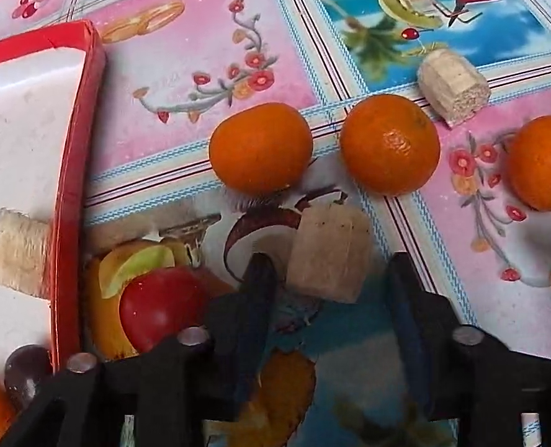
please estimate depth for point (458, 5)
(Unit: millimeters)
It's about 168 mm away.

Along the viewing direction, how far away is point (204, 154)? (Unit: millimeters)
I'd estimate 153 mm.

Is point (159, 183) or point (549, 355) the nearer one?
Point (549, 355) is nearer.

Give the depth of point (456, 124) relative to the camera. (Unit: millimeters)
The camera is 140 mm from point (456, 124).

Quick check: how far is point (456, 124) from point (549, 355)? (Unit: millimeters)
About 100 mm, straight-line.

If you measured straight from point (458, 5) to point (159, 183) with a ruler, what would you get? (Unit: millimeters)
Roughly 181 mm.

